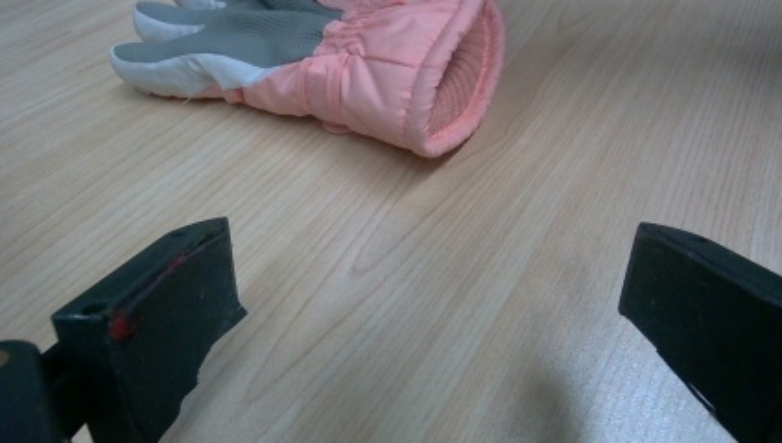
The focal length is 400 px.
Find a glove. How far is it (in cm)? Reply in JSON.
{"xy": [384, 67], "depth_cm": 14.7}
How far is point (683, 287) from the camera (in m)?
0.07
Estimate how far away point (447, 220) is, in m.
0.15
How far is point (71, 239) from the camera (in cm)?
15.6
